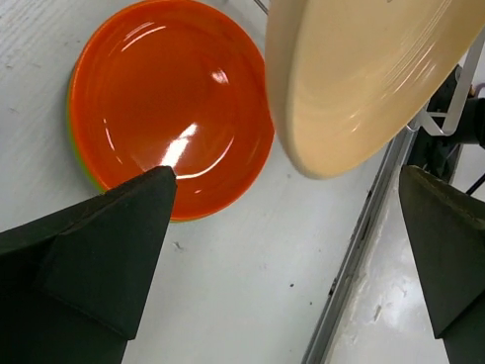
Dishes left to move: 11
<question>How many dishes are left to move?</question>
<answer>11 dishes</answer>
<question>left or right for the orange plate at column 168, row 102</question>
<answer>left</answer>
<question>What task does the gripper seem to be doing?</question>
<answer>Handling dishes on a table</answer>
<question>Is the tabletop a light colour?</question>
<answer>Yes, it is</answer>
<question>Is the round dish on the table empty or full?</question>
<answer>Empty</answer>
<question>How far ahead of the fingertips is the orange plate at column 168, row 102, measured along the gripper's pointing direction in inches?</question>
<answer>4.3</answer>
